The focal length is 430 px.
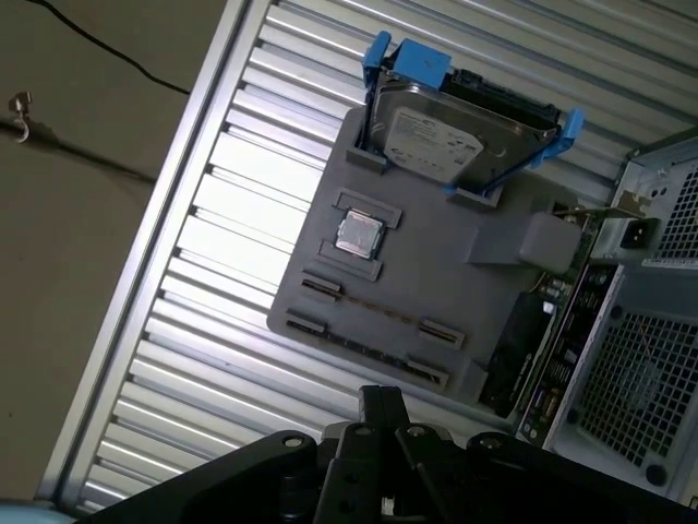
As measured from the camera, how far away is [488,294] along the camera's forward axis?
1.220ft

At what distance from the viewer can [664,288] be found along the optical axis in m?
0.274

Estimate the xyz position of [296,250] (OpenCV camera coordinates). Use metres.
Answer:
(-0.046, -0.014, 0.370)

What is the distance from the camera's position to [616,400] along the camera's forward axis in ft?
0.907

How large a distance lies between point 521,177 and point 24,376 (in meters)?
1.273

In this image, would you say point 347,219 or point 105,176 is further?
point 105,176

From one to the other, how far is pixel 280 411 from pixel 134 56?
1.061 metres

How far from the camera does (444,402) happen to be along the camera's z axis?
1.248 ft

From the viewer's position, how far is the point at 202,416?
0.380 metres

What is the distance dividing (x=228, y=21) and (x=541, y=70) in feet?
0.914

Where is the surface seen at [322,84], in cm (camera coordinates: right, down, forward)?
(-2.4, -16.0, 37.7)

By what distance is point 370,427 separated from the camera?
0.115 m

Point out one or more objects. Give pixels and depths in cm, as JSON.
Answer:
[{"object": "square silver chip", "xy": [359, 234], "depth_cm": 35.9}, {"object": "ribbed metal bench", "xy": [219, 218], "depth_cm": 37.9}, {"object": "ram", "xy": [376, 312], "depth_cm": 37.0}, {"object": "hard drive", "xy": [436, 135], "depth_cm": 27.1}]

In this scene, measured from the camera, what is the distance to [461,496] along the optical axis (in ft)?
0.261

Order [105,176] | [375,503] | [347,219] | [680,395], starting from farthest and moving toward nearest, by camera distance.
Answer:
[105,176], [347,219], [680,395], [375,503]

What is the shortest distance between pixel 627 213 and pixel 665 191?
0.111 m

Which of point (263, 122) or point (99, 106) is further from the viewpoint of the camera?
point (99, 106)

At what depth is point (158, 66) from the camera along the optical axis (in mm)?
1052
